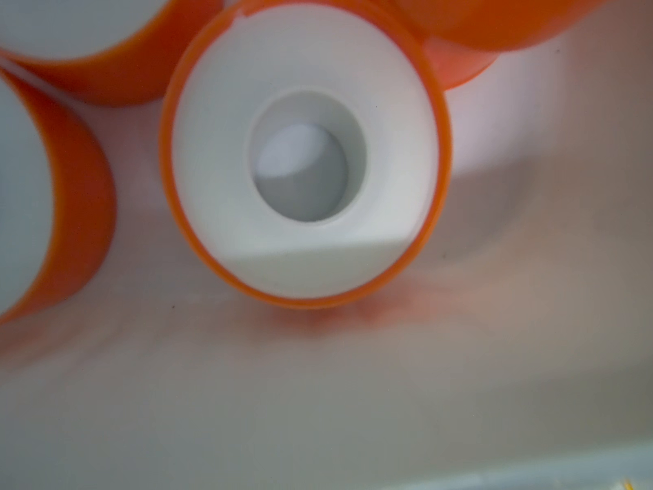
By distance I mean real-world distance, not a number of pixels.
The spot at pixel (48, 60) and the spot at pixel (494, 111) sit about 120 millimeters from each other.
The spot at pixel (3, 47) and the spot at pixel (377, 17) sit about 88 millimeters from each other.
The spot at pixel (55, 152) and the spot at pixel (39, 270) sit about 28 millimeters from each other.
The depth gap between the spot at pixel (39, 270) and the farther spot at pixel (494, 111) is 28 millimeters.
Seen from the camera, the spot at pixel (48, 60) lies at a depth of 60 millimeters.
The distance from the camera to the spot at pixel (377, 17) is 67 millimeters.
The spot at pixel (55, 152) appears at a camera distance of 65 millimeters.
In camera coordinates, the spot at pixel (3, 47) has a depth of 58 millimeters.
